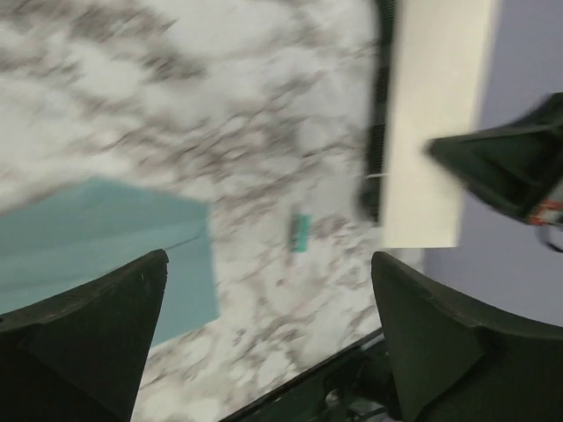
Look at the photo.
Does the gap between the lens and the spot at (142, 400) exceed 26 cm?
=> yes
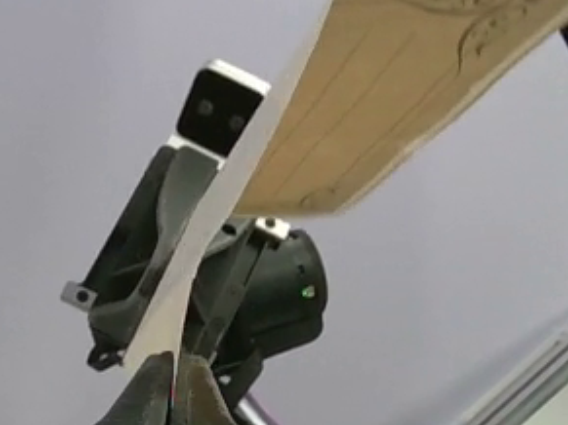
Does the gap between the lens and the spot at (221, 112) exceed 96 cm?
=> no
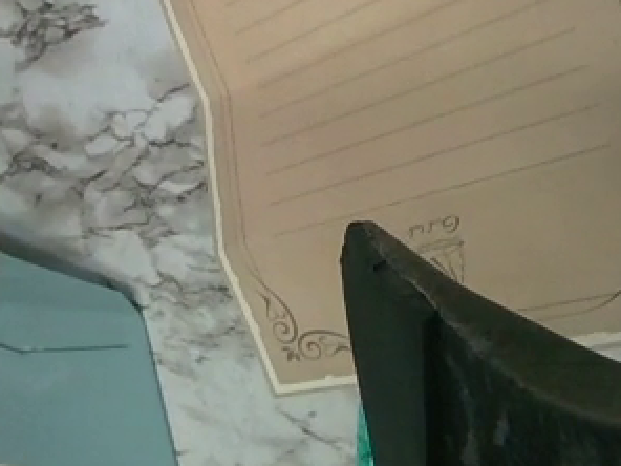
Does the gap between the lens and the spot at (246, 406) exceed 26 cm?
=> yes
